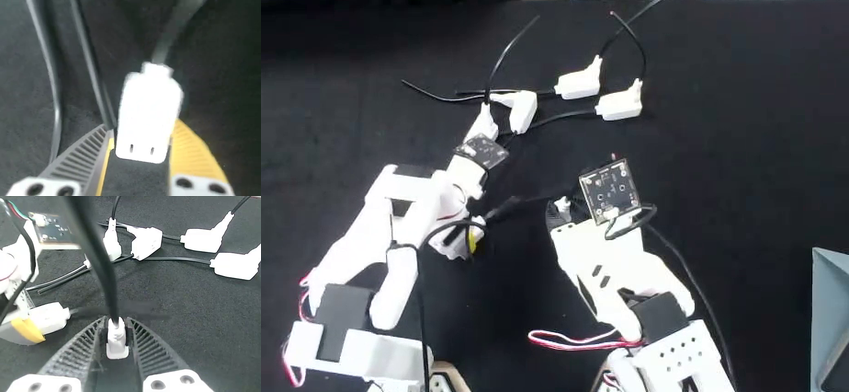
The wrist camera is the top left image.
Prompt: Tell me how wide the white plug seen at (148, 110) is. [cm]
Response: 3.0 cm

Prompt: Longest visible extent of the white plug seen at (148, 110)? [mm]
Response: 54 mm

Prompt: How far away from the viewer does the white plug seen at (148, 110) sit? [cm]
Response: 9.1 cm

